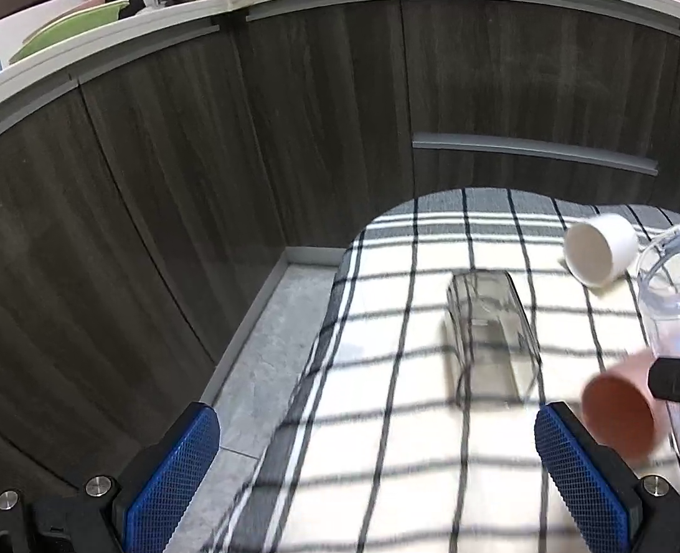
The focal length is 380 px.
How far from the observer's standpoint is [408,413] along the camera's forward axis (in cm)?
26.6

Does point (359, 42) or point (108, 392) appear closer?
point (108, 392)

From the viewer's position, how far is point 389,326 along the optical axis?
0.33 m

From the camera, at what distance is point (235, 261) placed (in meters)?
0.88

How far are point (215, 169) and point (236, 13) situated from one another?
1.202 feet

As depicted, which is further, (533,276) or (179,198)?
(179,198)

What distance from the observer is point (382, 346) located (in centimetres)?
31.8

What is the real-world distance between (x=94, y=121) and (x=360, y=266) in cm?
44.9

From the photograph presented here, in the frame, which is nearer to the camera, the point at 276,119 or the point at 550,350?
the point at 550,350

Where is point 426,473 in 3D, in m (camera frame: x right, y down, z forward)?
(0.056, 0.132, 0.227)

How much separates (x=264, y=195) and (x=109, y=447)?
700 mm

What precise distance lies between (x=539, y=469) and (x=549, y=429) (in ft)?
0.55

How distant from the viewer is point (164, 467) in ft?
0.24

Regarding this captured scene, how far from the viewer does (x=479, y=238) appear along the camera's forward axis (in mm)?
407

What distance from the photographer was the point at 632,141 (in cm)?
60.6

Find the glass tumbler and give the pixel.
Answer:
(490,335)

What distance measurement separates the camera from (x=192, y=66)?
628mm

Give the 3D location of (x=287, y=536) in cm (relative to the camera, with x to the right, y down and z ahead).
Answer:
(-3.8, 16.4, 20.1)
